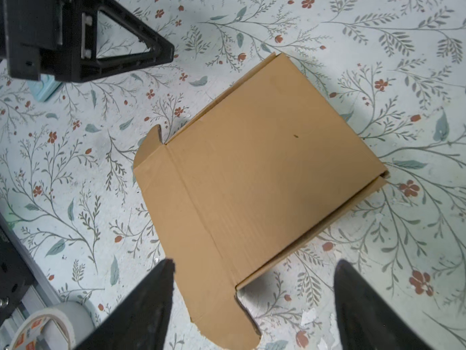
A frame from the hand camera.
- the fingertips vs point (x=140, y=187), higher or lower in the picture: Lower.
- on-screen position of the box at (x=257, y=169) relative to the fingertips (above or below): Above.
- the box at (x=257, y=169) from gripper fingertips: 118 millimeters.
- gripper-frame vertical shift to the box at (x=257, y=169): Down: 24 millimeters.
